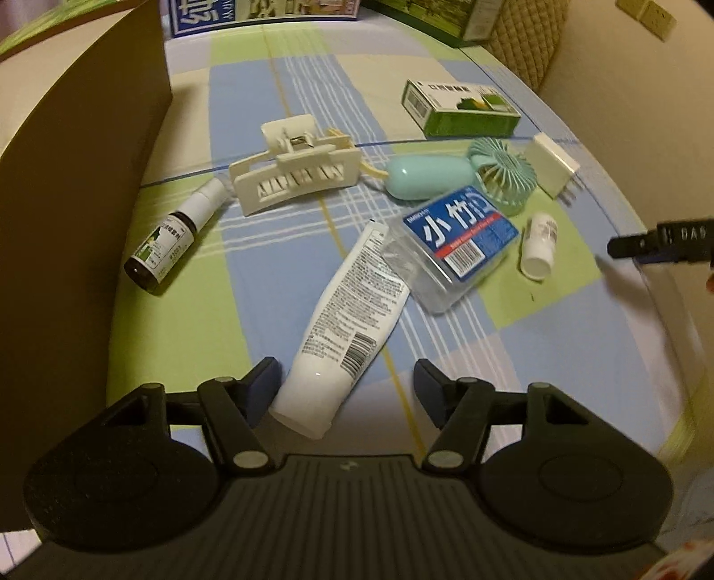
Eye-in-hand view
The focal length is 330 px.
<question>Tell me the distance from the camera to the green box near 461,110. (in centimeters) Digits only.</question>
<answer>25.8</answer>
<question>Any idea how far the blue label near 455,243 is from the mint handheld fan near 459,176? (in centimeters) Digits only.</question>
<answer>7.3</answer>
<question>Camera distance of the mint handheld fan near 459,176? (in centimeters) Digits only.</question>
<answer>22.0</answer>
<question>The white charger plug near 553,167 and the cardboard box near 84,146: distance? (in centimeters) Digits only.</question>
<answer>35.0</answer>
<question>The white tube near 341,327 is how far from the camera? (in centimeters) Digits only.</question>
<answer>16.2</answer>
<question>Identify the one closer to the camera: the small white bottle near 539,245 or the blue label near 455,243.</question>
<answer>blue label</answer>
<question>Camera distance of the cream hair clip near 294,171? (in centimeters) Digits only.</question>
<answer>19.6</answer>
